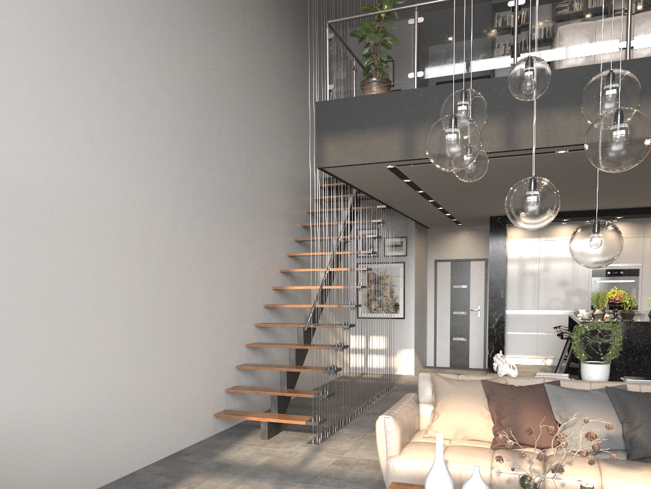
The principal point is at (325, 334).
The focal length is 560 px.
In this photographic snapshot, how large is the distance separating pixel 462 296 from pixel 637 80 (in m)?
8.27

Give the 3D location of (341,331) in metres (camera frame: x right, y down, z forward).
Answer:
(0.27, -0.07, 9.63)

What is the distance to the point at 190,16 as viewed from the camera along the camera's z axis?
5.30 m

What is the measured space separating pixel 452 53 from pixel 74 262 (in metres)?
3.55

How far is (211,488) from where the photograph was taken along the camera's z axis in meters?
4.27

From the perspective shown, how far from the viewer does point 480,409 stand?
4120mm

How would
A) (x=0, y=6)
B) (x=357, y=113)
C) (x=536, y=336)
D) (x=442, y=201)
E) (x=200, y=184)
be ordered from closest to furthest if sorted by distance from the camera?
(x=0, y=6) < (x=357, y=113) < (x=200, y=184) < (x=442, y=201) < (x=536, y=336)

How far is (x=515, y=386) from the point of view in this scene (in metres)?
4.31

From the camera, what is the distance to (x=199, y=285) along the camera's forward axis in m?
5.54

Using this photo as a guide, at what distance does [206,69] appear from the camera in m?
5.58

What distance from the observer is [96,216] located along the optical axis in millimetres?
4220

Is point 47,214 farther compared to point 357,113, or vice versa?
point 357,113

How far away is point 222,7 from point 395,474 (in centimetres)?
505

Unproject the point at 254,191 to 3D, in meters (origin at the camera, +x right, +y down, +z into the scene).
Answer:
(-0.84, -1.70, 6.57)

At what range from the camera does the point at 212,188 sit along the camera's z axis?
5.72 meters

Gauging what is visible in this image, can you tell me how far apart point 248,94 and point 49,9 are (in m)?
2.83

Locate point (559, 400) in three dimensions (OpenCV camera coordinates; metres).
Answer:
(1.67, 0.47, 3.98)

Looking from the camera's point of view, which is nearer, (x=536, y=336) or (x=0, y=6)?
(x=0, y=6)

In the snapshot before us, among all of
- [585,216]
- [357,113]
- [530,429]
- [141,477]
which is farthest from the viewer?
[585,216]

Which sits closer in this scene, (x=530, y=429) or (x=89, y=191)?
(x=530, y=429)

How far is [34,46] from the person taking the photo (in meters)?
3.67

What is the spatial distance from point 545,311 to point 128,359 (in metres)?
6.86

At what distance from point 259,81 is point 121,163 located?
2.83 m
